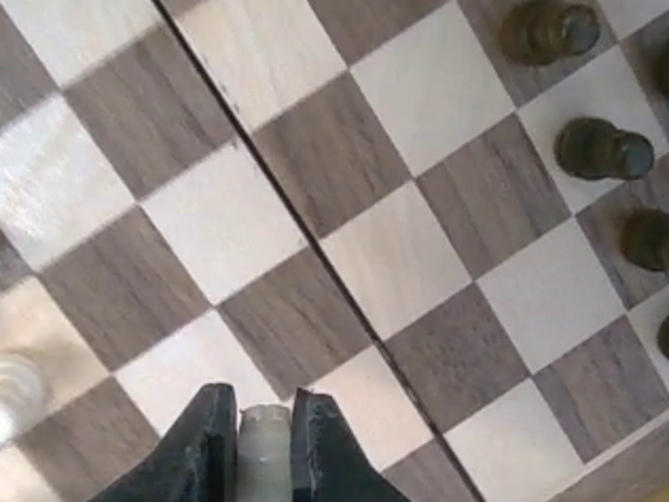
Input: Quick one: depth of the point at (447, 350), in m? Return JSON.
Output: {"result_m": 0.235}
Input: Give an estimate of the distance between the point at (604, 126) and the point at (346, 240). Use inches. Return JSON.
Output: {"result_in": 2.6}
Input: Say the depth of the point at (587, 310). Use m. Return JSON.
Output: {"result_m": 0.239}
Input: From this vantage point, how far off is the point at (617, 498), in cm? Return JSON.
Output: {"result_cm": 25.1}
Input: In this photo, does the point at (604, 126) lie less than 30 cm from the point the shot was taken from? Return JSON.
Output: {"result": true}
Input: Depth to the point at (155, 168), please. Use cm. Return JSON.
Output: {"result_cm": 21.4}
